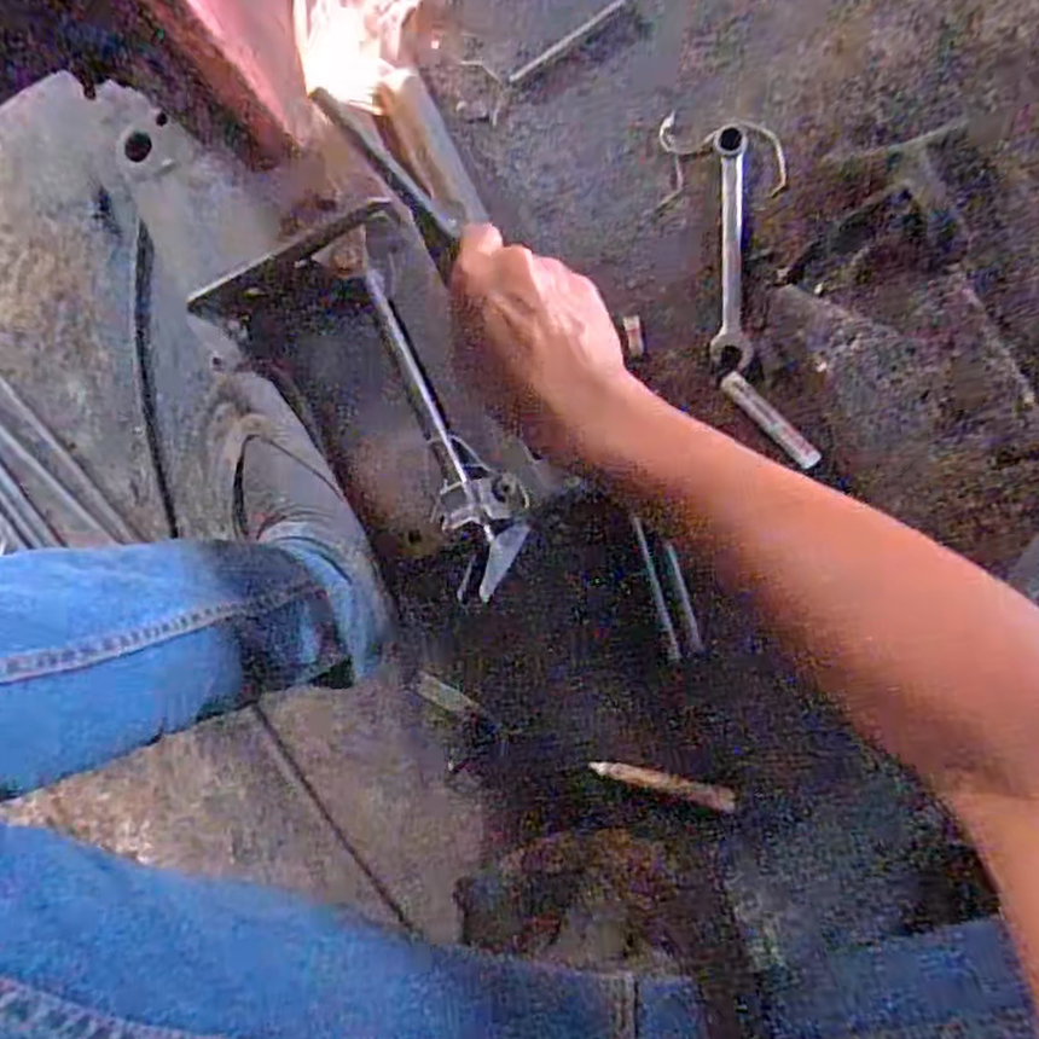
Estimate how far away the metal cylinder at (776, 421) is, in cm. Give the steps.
Edge pixels: (724, 376), (816, 466)
True span parallel to the image plane ≈ 10.3 cm
Apparent span = sqrt((816 - 724)^2 + (466 - 376)^2) = 129 px
Focal length ≈ 810 px
Depth = focal length * true span / apparent span = 810 * 10.3 / 129 = 64.7 cm
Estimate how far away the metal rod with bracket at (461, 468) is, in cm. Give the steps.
Edge pixels: (377, 272), (477, 598)
True span parallel to the image plane ≈ 25.4 cm
Apparent span = sqrt((477 - 377)^2 + (598 - 272)^2) = 341 px
Depth = focal length * true span / apparent span = 810 * 25.4 / 341 = 60.3 cm
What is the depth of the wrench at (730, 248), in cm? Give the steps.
Edge pixels: (730, 125), (730, 367)
True span parallel to the image plane ≈ 19.9 cm
Apparent span = 367 - 125 = 242 px
Depth = focal length * true span / apparent span = 810 * 19.9 / 242 = 66.6 cm
